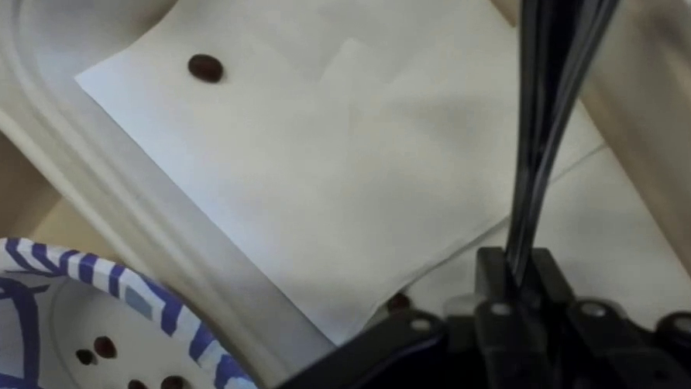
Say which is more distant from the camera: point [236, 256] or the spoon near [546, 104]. Point [236, 256]
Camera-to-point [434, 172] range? About 186 millimetres
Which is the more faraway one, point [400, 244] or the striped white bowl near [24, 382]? The striped white bowl near [24, 382]
